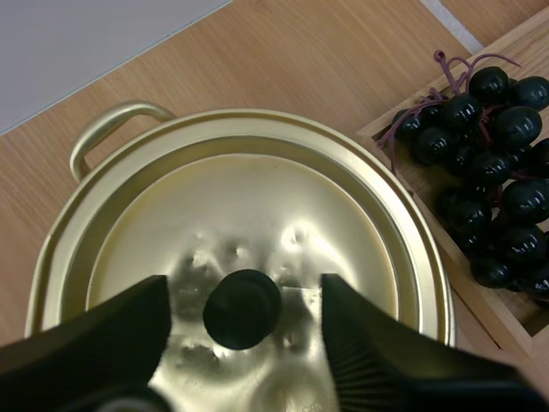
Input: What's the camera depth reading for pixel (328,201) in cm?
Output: 15.0 cm
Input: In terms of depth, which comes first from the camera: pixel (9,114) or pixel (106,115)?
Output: pixel (106,115)
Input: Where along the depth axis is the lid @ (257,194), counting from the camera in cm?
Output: 14.9 cm
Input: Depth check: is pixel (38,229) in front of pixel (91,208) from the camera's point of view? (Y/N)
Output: N
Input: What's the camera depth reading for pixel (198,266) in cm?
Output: 14.0 cm
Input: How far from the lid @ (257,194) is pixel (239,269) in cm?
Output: 3.4 cm
